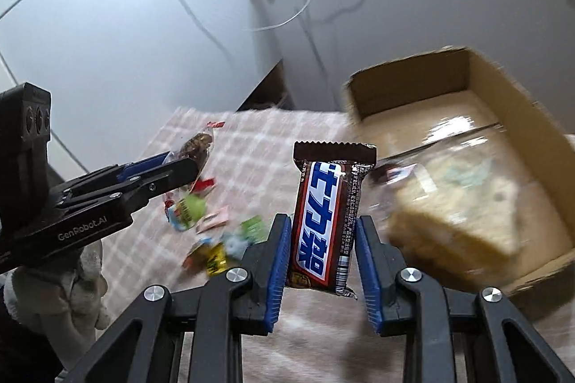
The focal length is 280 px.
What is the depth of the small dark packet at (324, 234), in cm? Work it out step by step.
Actual size ≈ 6.6 cm
Endpoints: (317, 289), (336, 142)
Size in the image = sqrt((336 - 317)^2 + (289 - 142)^2) = 148 px
Depth = focal length * actual size / size in the image = 280 * 6.6 / 148 = 12.5 cm
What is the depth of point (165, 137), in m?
0.44
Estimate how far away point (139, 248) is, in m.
0.28
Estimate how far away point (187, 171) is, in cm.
18.4
